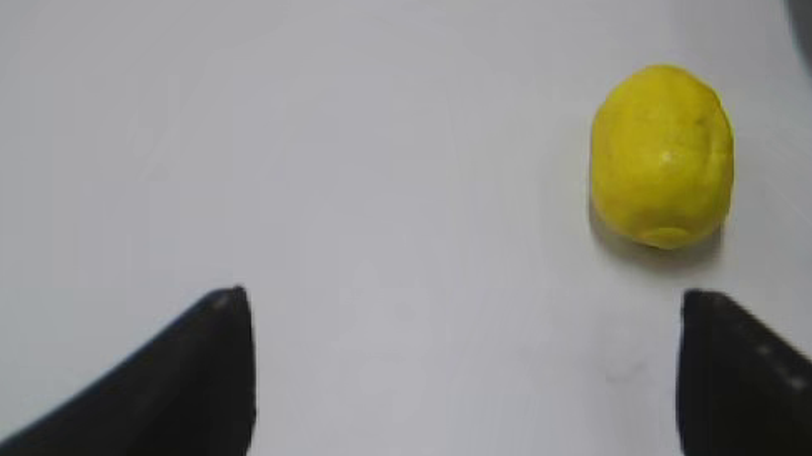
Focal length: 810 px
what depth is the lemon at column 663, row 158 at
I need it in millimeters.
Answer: 338 millimeters
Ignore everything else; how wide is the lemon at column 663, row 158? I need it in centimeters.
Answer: 6.1 centimeters
